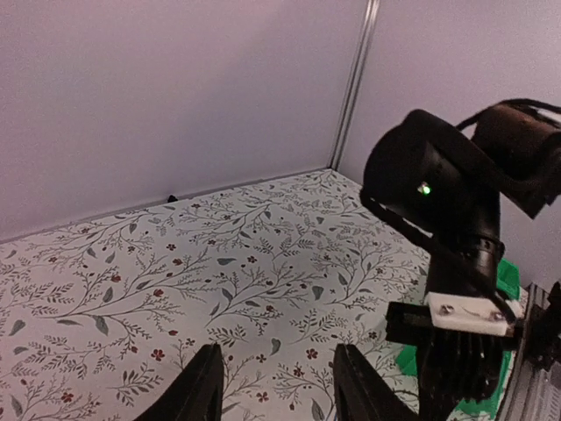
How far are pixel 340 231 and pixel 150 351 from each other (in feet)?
1.491

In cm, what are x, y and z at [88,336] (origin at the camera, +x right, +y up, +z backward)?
(-24.4, -16.7, -30.7)

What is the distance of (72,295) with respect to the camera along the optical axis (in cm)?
35.3

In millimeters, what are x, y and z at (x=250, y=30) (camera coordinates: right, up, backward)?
(-59, 378, -565)

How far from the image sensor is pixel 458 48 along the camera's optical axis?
60.3cm

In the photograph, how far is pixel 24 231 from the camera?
0.433 m

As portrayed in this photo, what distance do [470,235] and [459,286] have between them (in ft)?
0.128

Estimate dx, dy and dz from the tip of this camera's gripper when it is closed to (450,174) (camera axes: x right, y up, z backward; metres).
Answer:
(0.108, 0.072, -0.071)

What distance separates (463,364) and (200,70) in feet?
1.999

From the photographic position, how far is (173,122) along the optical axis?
565 millimetres

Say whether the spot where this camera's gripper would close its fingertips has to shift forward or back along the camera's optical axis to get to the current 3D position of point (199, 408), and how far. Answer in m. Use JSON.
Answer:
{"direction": "back", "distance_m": 0.024}

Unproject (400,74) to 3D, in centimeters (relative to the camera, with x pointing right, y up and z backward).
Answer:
(35.1, 37.7, -75.4)

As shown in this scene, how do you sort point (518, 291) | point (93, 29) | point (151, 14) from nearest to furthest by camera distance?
point (93, 29)
point (151, 14)
point (518, 291)

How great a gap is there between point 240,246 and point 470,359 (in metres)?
0.467

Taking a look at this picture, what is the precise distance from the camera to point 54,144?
1.371ft

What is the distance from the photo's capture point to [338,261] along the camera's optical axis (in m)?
0.546

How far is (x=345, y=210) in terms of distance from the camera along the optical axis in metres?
0.730

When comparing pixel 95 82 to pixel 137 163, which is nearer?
pixel 95 82

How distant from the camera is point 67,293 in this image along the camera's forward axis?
1.156 feet

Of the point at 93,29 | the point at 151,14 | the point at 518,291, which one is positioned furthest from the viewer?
the point at 518,291

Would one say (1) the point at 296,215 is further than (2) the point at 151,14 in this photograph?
Yes

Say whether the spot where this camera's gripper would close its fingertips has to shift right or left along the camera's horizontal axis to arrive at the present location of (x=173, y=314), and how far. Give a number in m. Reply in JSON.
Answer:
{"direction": "left", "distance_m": 0.144}

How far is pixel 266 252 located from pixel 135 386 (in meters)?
0.321

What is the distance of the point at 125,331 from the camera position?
1.086 feet

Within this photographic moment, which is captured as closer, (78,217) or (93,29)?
(93,29)

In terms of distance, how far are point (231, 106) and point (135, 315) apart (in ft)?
1.561

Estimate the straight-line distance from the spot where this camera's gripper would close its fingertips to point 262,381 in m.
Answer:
0.273
